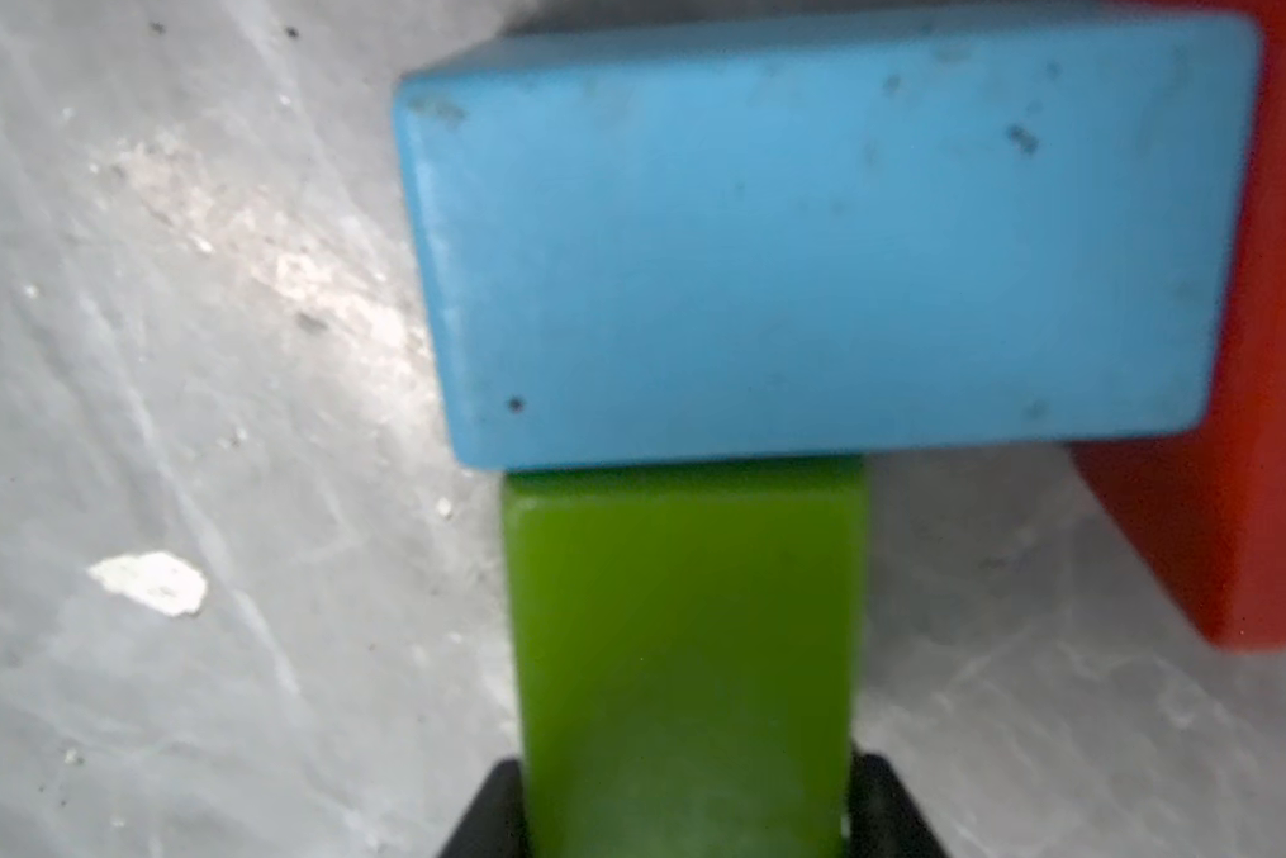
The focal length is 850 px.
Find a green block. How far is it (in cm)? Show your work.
Pixel: (681, 576)
Opposite edges: (523, 757), (849, 743)
Apparent size = sqrt((849 - 523)^2 + (757 - 743)^2) = 326 px
True size: about 2.9 cm
Distance from the camera = focal length * true size / apparent size = 850 * 2.9 / 326 = 7.6 cm
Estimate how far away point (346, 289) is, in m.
0.092
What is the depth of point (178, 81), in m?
0.085
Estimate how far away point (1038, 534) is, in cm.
10.2
